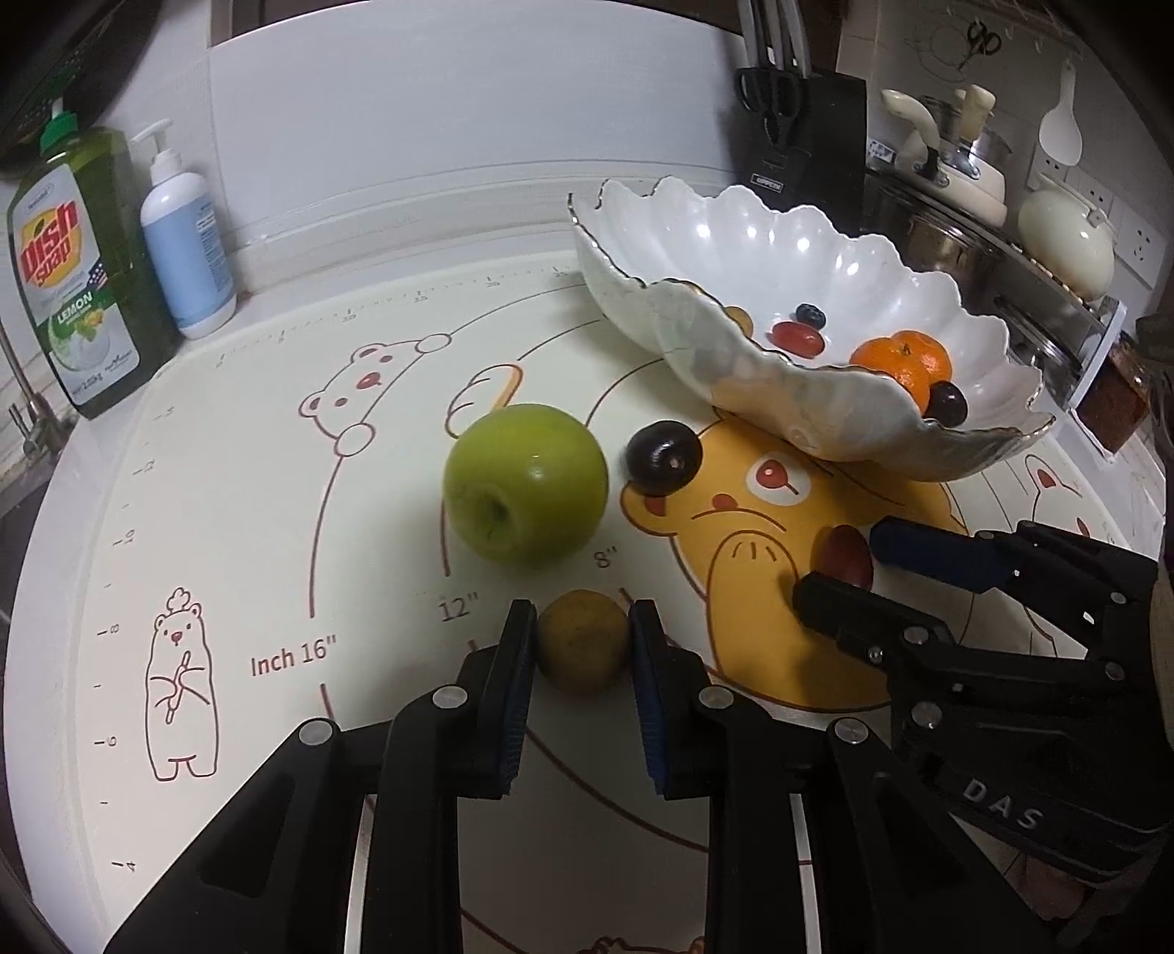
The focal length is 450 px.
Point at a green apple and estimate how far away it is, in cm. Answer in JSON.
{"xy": [525, 483], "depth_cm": 11.5}
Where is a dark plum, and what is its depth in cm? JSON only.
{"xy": [662, 456], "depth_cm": 15.1}
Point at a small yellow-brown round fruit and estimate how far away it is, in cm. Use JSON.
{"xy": [585, 643], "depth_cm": 10.4}
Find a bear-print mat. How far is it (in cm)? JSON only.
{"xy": [257, 514], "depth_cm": 14.9}
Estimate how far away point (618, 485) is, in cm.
16.8
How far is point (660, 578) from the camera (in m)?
0.144
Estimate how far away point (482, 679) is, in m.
0.084
